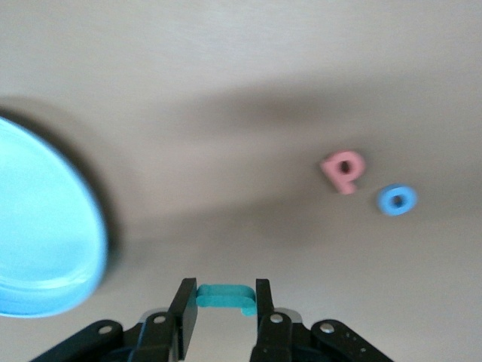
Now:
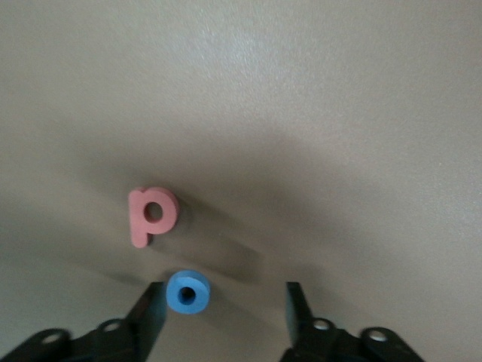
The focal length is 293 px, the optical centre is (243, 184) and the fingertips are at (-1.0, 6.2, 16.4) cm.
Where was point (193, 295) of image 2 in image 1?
[402, 199]
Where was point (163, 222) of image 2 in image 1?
[356, 169]
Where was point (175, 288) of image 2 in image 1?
[389, 201]
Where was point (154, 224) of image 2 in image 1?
[351, 173]
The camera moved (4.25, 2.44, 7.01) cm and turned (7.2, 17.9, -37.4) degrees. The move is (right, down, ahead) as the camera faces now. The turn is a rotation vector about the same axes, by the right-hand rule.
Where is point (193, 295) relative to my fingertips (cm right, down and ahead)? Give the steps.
Same point in image 1: (402, 199)
Lens distortion: small
With the camera's turn undone = (402, 199) rotated by (-7.2, -17.9, 37.4) degrees = (258, 291)
Shift in x = 258 - 193 = 65 px
Pixels from centre = 258 - 243 = 15 px
Depth = (focal length * move right - pixels from centre * move ahead) / shift = (293 * 4.25 - 15 * 7.01) / 65 = (1245.25 - 105.15) / 65 = 1140.1 / 65 = 17.5 cm
Right of the camera = (x - centre x) * depth / focal length = (193 - 243) * 17.5 / 293 = -3.0 cm
Down from the camera = (y - centre y) * depth / focal length = (295 - 184) * 17.5 / 293 = 6.6 cm
From the fingertips = (right, down, depth) - fingertips = (-3.0, 6.6, 17.5) - (-1.0, 6.2, 16.4) = (-2.0, 0.4, 1.1) cm
Would the fingertips close on that exact spot? maybe
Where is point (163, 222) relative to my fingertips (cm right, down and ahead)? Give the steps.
Same point in image 1: (356, 169)
Lens distortion: small
With the camera's turn undone = (356, 169) rotated by (-7.2, -17.9, 37.4) degrees = (241, 244)
Shift in x = 241 - 163 = 78 px
Pixels from centre = 241 - 243 = -2 px
Depth = (focal length * move right - pixels from centre * move ahead) / shift = (293 * 4.25 - (-2) * 7.01) / 78 = (1245.25 - (-14.02)) / 78 = 1259.27 / 78 = 16.1 cm
Right of the camera = (x - centre x) * depth / focal length = (163 - 243) * 16.1 / 293 = -4.4 cm
Down from the camera = (y - centre y) * depth / focal length = (222 - 184) * 16.1 / 293 = 2.1 cm
From the fingertips = (right, down, depth) - fingertips = (-4.4, 2.1, 16.1) - (-1.0, 6.2, 16.4) = (-3.4, -4.1, -0.3) cm
Would the fingertips close on that exact spot? no
